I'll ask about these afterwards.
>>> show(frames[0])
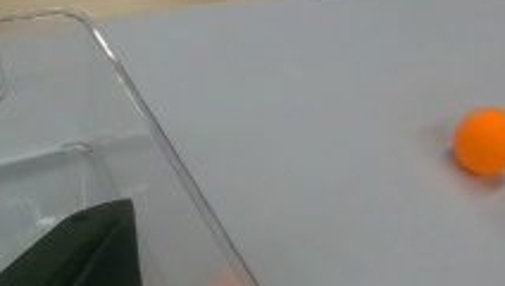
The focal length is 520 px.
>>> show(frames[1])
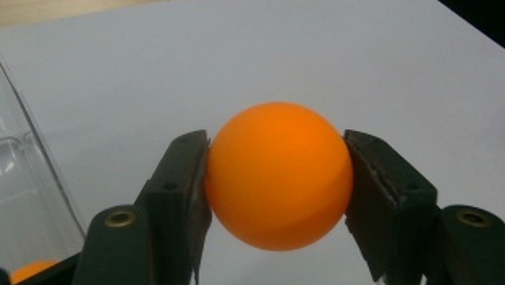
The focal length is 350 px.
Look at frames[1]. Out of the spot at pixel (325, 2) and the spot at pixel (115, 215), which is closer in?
the spot at pixel (115, 215)
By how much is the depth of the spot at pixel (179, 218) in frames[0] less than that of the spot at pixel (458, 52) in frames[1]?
26.6 centimeters
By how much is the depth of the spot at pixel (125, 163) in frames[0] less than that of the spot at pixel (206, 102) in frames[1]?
3.7 centimeters
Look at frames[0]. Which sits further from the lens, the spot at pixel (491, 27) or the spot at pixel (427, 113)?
the spot at pixel (491, 27)
